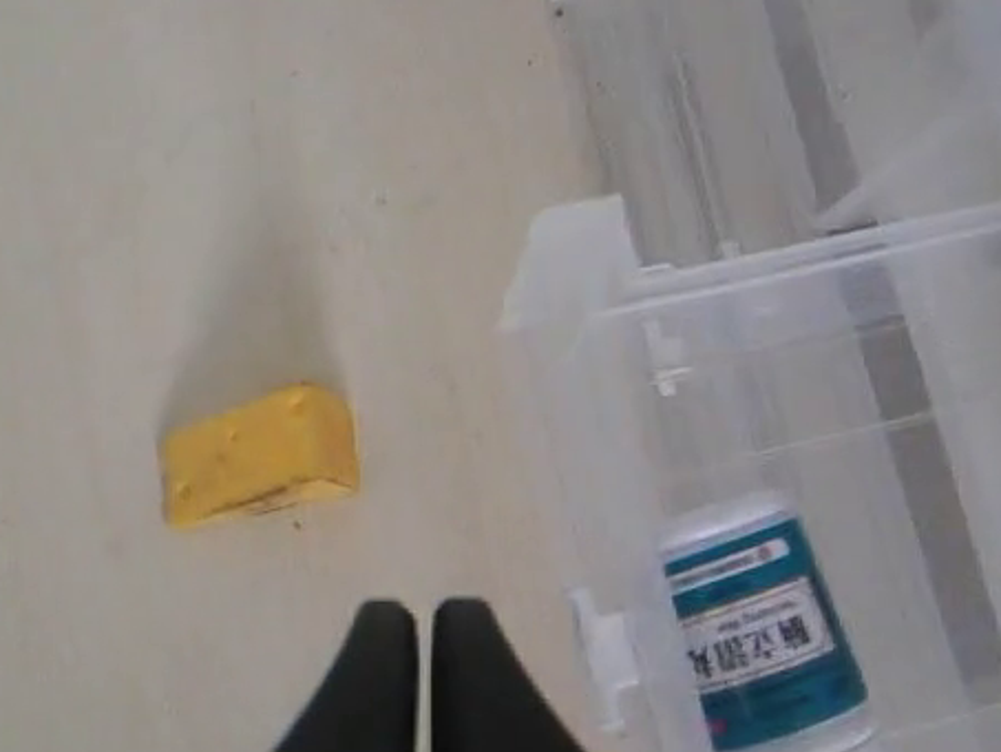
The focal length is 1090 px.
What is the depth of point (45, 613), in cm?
38.3
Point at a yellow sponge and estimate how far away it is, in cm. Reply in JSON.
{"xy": [279, 452], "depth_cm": 37.2}
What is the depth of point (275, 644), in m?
0.39
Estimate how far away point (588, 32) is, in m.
0.47
